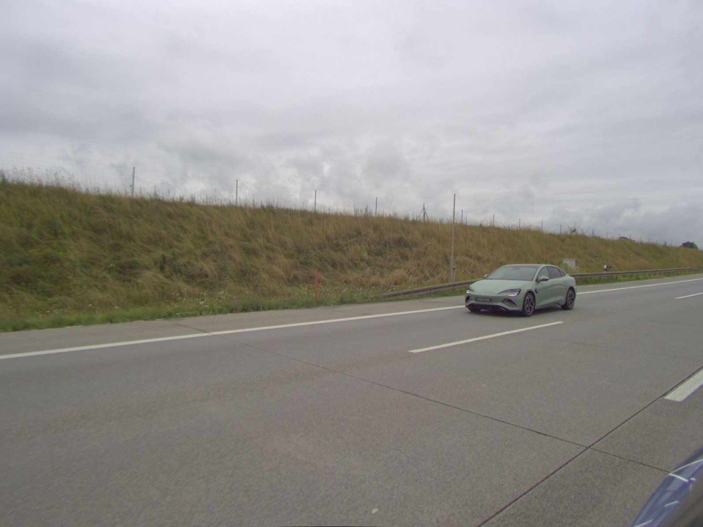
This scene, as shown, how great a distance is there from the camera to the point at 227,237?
1905cm

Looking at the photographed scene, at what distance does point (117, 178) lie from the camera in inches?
725

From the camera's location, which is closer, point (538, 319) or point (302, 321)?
point (302, 321)

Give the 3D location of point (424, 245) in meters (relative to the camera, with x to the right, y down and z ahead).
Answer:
(4.62, -1.11, 27.99)

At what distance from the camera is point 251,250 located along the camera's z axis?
770 inches

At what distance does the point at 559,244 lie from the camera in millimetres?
43345

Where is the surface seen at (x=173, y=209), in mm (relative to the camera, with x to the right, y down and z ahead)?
(-7912, -2319, 19034)

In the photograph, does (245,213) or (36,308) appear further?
(245,213)

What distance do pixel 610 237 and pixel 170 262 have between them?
5946 centimetres

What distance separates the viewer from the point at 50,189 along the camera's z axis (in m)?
16.6

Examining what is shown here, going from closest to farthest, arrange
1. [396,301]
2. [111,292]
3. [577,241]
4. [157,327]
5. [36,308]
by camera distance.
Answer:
[157,327] < [36,308] < [111,292] < [396,301] < [577,241]

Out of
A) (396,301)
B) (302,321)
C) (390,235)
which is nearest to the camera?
(302,321)

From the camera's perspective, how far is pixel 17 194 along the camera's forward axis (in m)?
15.4

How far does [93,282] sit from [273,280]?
674 centimetres

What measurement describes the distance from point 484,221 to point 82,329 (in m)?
34.0

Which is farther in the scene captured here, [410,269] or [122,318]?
[410,269]

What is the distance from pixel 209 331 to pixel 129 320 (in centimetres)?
294

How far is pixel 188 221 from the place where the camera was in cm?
1903

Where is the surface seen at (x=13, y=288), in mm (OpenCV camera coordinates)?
(-10052, 731, 12567)

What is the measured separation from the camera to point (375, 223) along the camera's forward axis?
27.2 m

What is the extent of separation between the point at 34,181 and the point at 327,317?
44.5 ft

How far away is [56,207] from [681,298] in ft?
82.0

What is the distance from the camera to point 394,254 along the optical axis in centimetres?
2547
